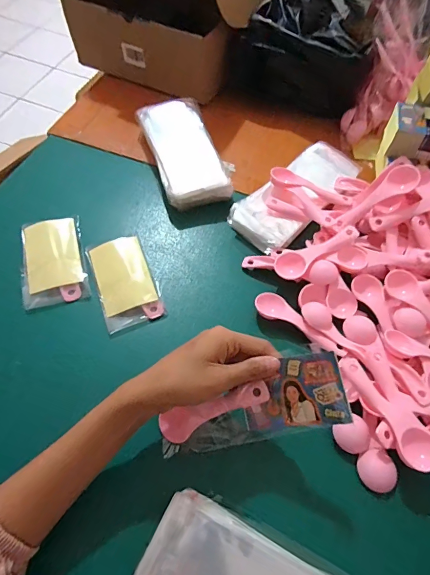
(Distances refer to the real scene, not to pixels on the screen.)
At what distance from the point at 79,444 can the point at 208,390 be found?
0.104 meters

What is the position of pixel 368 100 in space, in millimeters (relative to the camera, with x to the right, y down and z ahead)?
(237, -287, 566)

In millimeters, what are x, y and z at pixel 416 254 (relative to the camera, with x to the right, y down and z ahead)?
(235, -39, 425)

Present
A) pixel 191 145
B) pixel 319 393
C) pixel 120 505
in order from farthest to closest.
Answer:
1. pixel 191 145
2. pixel 120 505
3. pixel 319 393

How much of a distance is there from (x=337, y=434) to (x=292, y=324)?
0.120 metres

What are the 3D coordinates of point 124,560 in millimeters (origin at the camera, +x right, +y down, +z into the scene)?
(-74, 223, 306)

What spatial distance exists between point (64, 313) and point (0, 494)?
0.630 ft

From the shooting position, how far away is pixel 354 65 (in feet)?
1.776

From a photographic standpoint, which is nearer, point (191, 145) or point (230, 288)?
point (230, 288)

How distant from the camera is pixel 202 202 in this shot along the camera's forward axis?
0.487 meters

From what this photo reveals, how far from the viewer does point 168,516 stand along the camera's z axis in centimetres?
30.9

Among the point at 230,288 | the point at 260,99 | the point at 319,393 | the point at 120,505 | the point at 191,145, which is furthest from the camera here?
the point at 260,99

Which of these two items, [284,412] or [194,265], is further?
[194,265]

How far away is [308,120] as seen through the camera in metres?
0.592

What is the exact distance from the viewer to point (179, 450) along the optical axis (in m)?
0.345

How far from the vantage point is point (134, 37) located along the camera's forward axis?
572 millimetres

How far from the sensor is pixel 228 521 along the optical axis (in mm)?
316

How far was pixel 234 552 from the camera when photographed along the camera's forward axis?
0.307 meters

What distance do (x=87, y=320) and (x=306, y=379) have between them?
0.818ft

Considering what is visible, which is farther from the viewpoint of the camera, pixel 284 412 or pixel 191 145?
pixel 191 145

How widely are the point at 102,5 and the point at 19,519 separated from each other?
2.143ft

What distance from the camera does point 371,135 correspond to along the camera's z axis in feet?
1.892

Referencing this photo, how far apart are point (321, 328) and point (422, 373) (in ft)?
0.363
